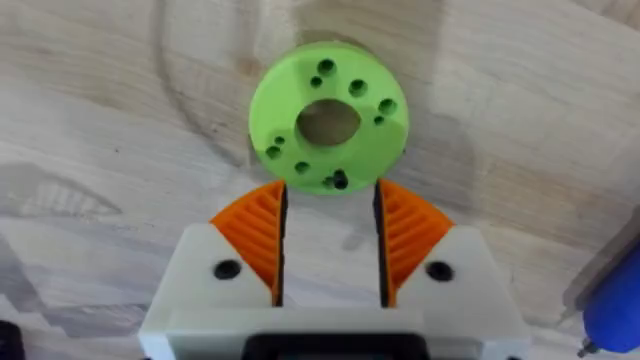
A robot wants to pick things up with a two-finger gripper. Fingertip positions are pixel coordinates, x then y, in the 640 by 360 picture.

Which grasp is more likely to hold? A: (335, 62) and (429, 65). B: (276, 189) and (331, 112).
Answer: B

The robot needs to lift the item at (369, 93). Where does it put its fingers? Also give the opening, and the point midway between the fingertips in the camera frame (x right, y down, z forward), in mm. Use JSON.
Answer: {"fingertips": [[335, 116], [422, 116]], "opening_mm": 51, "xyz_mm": [32, -34, 215]}

